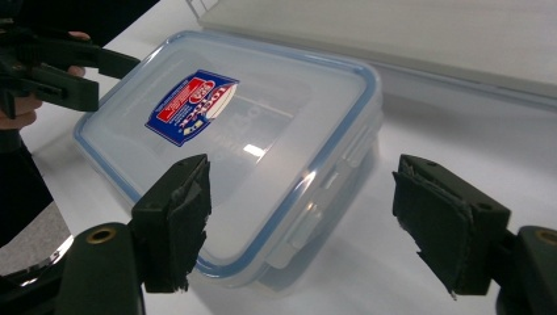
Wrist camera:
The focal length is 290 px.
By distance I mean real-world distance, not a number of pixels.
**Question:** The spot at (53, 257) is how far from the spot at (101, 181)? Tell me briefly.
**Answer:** Just about 53.5in.

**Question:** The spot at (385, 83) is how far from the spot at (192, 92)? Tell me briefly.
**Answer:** Just about 5.6in.

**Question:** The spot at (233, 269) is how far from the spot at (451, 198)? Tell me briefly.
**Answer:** Just about 3.1in.

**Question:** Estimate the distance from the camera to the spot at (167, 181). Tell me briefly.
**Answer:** Its depth is about 3.1in.

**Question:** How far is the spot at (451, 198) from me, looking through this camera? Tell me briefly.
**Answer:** It's 2.7in away.

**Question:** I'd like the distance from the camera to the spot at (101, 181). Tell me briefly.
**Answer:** About 10.8in.

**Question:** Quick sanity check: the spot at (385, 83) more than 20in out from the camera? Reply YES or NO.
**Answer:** NO

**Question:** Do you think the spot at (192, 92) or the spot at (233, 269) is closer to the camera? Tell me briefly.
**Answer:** The spot at (233, 269) is nearer.

